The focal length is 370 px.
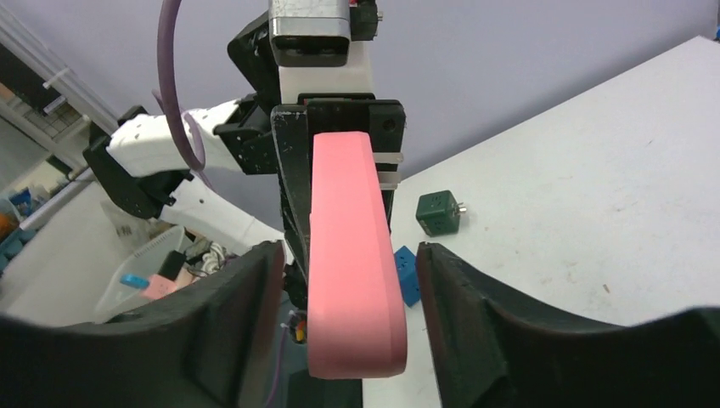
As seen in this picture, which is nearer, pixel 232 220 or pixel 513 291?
pixel 513 291

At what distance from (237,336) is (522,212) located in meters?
0.573

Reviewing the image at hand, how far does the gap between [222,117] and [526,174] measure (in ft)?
1.655

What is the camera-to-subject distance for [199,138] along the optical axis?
1.242 ft

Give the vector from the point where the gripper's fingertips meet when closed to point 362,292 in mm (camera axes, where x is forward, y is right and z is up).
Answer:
(-34, 5, -10)

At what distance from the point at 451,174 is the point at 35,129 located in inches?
138.49

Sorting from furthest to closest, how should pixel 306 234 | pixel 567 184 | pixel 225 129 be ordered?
pixel 567 184 > pixel 225 129 > pixel 306 234

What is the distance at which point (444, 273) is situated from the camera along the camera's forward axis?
0.374ft

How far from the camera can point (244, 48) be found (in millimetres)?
278

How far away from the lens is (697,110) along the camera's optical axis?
0.539m

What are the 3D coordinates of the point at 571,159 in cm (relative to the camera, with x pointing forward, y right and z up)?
(60.3, 35.4, 7.3)

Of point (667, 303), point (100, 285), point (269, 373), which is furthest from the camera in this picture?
point (100, 285)

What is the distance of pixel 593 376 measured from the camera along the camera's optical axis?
49 mm

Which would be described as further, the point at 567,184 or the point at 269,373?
the point at 269,373

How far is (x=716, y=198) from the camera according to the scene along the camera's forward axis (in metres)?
0.444

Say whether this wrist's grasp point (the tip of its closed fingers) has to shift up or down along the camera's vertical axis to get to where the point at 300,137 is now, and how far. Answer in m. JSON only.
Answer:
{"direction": "up", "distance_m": 0.058}

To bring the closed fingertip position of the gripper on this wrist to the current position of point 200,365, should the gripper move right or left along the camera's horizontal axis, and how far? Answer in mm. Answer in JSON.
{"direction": "left", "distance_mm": 29}

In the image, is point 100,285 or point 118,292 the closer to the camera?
point 118,292

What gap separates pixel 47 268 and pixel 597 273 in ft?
9.251

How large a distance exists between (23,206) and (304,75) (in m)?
3.237

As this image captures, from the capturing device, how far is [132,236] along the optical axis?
2790 mm

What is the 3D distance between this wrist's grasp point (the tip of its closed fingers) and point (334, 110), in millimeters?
106

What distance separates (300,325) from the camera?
0.666 meters

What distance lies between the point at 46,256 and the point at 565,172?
111.18 inches

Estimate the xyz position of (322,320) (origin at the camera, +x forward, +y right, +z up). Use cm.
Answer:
(10.9, -1.0, -3.5)

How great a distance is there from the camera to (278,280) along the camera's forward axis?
15.4 cm

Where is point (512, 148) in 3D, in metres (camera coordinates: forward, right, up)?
(0.700, 0.296, 0.105)
